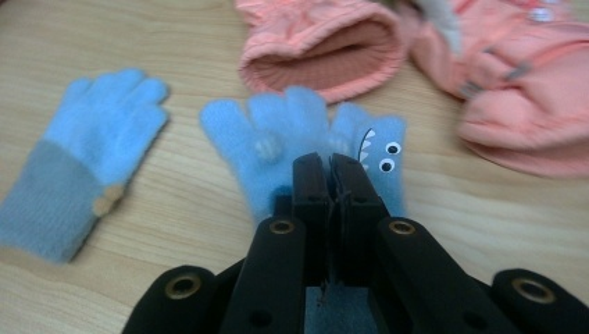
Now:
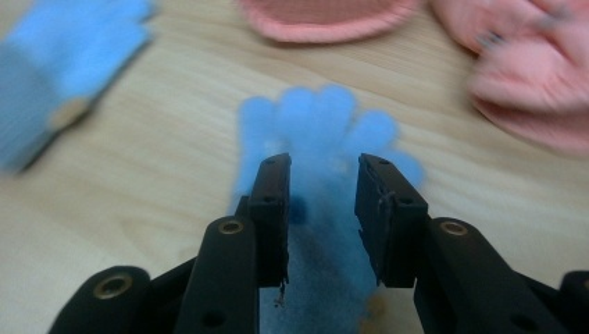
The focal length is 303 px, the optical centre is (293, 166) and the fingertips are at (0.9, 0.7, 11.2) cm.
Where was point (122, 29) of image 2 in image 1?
[144, 114]
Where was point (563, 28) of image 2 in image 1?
[527, 78]
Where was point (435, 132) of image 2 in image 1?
[435, 173]
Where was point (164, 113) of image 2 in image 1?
[193, 185]
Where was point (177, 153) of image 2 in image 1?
[211, 222]
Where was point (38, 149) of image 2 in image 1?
[85, 236]
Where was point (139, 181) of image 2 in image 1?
[181, 252]
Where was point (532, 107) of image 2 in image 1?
[513, 146]
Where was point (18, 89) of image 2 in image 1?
[65, 182]
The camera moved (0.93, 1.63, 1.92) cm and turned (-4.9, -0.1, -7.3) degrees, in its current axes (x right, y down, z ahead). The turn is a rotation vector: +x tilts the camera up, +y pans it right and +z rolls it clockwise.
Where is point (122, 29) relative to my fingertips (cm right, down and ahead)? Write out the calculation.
Same point in image 1: (144, 114)
Lens distortion: small
Without the rotation = (144, 114) rotated by (4.9, 0.1, 7.3) degrees = (151, 68)
Shift in y = 68 - 29 = 39 px
Pixels from centre = 68 - 166 = -98 px
Depth = (focal length × move down - pixels from centre × move ahead) / shift = (303 × 1.63 - (-98) × 1.92) / 39 = (493.89 - (-188.16)) / 39 = 682.05 / 39 = 17.5 cm
Right of the camera ≈ -10.0 cm
Down from the camera ≈ -8.0 cm
Offset = (right, down, depth) - fingertips = (-10.0, -8.0, 17.5) - (0.9, 0.7, 11.2) = (-10.9, -8.7, 6.3) cm
Between the fingers? no
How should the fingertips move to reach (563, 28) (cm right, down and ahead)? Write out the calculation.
Same point in image 1: (527, 78)
Lens distortion: small
Without the rotation = (527, 78) rotated by (4.9, 0.1, 7.3) degrees = (545, 81)
Shift in y = 81 - 28 = 53 px
Pixels from centre = 81 - 166 = -85 px
Depth = (focal length × move down - pixels from centre × move ahead) / shift = (303 × 1.63 - (-85) × 1.92) / 53 = (493.89 - (-163.2)) / 53 = 657.09 / 53 = 12.4 cm
Right of the camera = (x - centre x) × depth / focal length = (563 - 293) × 12.4 / 303 = 11.0 cm
Down from the camera = (y - centre y) × depth / focal length = (28 - 166) × 12.4 / 303 = -5.6 cm
Offset = (right, down, depth) - fingertips = (11.0, -5.6, 12.4) - (0.9, 0.7, 11.2) = (10.1, -6.3, 1.2) cm
Between the fingers? no
